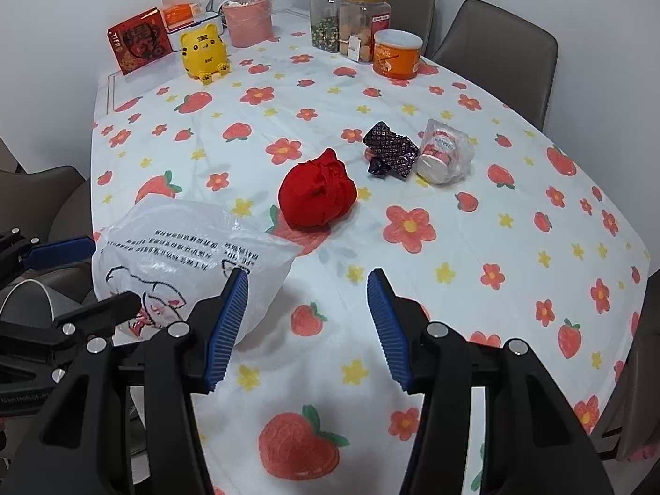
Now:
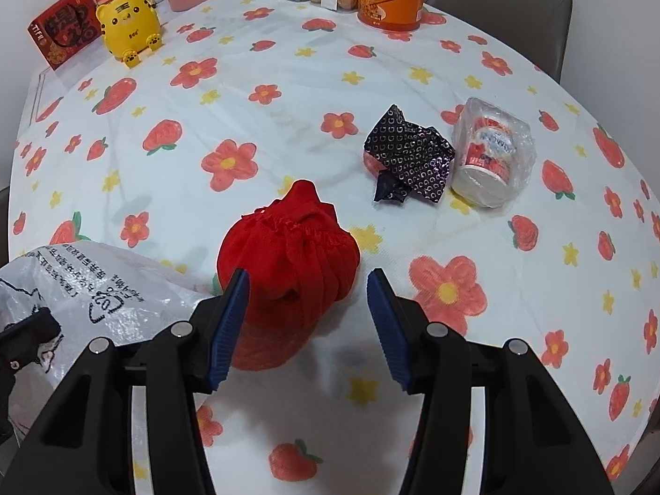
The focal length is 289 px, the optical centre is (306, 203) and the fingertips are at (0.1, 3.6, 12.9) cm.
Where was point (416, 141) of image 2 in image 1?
[393, 141]
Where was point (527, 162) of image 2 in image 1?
[466, 157]
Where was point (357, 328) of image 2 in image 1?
[353, 237]
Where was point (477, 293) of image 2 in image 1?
[430, 229]
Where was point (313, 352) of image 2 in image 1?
[326, 248]
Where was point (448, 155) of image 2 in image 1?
[414, 151]
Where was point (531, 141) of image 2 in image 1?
[467, 143]
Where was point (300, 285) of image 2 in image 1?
[325, 187]
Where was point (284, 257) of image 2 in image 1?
[319, 174]
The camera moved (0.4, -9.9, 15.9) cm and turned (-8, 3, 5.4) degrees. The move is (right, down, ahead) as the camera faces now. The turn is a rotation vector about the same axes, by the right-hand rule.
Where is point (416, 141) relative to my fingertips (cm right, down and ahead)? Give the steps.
Match in image 1: (393, 141)
Lens distortion: small
With the camera's turn undone = (393, 141) rotated by (8, -3, -5.4) degrees = (372, 91)
Disparity in y = 91 − 141 = -50 px
Pixels from centre = 91 − 203 = -112 px
Depth = (focal length × move down − pixels from centre × move ahead) ÷ disparity = (289 × (-9.9) − (-112) × 15.9) ÷ (-50) = (-2861.1 − (-1780.8)) ÷ (-50) = -1080.3 ÷ (-50) = 21.6 cm
Right of the camera ≈ 8.8 cm
Down from the camera ≈ -4.9 cm
From the fingertips = (right, down, depth) − fingertips = (8.8, -4.9, 21.6) − (0.1, 3.6, 12.9) = (8.7, -8.5, 8.7) cm
Would the fingertips close on that exact spot? no
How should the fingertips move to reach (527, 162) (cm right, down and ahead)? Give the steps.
Match in image 1: (466, 157)
Lens distortion: too large to triangulate
Estimated depth ≈ 19.2 cm
Right of the camera ≈ 18.9 cm
Down from the camera ≈ -3.5 cm
From the fingertips = (right, down, depth) − fingertips = (18.9, -3.5, 19.2) − (0.1, 3.6, 12.9) = (18.8, -7.1, 6.3) cm
Would the fingertips close on that exact spot? no
